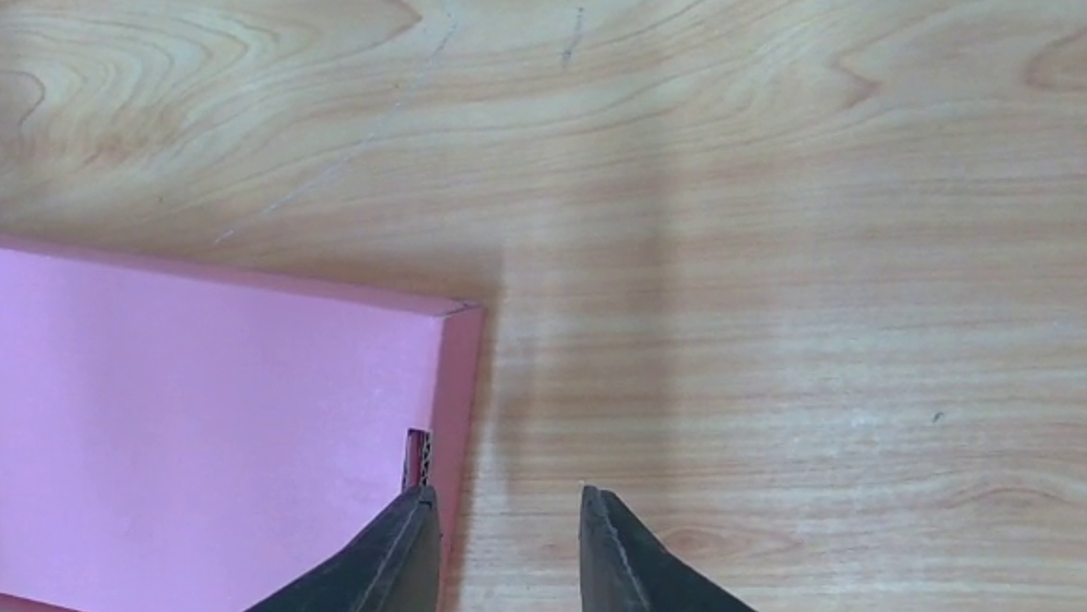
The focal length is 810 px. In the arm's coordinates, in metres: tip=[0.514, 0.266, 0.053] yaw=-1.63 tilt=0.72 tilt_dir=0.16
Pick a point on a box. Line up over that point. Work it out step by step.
Box: at (153, 438)
Where the gripper would land: (508, 471)
Gap right in the picture ~ -0.068 m
Gap up in the picture ~ 0.011 m
Picture right, in the arm's axes = (cos(yaw), sin(yaw)) = (cos(-1.63), sin(-1.63)) = (-0.059, -0.998)
Picture up, in the arm's axes = (-sin(yaw), cos(yaw)) = (0.998, -0.059)
Move = gap right * picture right + gap up * picture up = -0.068 * (-0.059, -0.998) + 0.011 * (0.998, -0.059) = (0.015, 0.067) m
New position = tip + move = (0.514, 0.266) + (0.015, 0.067) = (0.529, 0.333) m
Length of the move = sqrt(0.015**2 + 0.067**2) = 0.069 m
Lined up before the move (within 0.02 m)? 0.069 >= 0.02, so no
